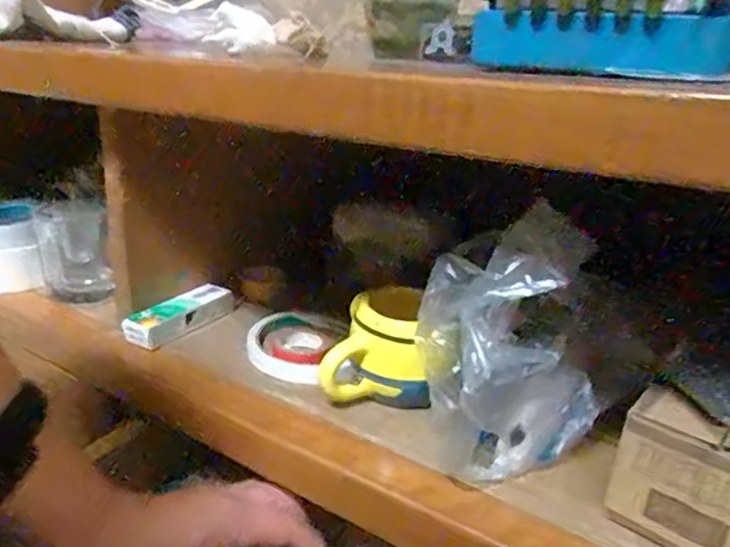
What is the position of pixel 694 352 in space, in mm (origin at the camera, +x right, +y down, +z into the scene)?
(146, 35, 280)

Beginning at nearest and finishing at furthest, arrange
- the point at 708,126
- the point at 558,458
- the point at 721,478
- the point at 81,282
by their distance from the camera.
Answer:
the point at 708,126
the point at 721,478
the point at 558,458
the point at 81,282

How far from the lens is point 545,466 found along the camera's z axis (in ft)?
1.154

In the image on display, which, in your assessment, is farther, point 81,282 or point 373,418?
point 81,282

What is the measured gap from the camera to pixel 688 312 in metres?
0.270

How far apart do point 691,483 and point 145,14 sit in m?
0.911

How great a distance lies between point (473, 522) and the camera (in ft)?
1.021

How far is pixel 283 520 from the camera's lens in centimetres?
37.1

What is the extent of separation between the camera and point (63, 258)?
0.523 metres

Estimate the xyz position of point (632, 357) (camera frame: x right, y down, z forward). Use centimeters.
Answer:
(12.9, 4.1, 30.3)

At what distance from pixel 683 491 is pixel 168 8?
2.896ft

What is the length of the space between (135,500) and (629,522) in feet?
0.910

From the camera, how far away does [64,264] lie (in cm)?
52.4

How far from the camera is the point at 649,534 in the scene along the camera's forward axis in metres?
0.304

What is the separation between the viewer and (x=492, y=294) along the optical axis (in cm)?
28.9

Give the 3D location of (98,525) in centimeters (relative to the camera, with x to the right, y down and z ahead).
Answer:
(-16.4, 15.5, 36.9)

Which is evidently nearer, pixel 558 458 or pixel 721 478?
pixel 721 478

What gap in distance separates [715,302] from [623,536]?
127mm

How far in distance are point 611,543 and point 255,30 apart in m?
0.379

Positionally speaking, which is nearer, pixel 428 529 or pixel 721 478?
pixel 721 478

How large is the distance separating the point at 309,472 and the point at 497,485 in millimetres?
106

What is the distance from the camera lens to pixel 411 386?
383 millimetres

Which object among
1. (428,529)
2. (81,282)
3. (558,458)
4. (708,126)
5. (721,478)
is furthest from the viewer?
(81,282)
